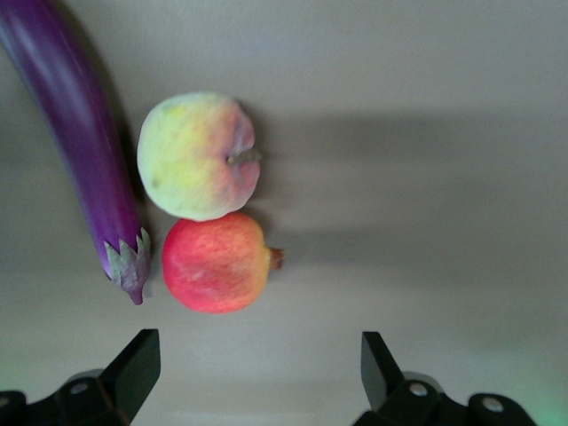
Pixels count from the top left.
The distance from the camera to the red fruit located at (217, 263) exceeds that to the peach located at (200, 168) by 3.2 cm.
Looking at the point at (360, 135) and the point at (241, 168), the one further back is the point at (360, 135).
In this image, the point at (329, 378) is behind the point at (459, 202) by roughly 9.3 cm.
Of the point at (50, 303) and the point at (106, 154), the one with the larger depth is the point at (50, 303).
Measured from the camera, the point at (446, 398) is 10.7 cm away.
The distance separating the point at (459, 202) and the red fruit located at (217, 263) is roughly 19.4 cm.
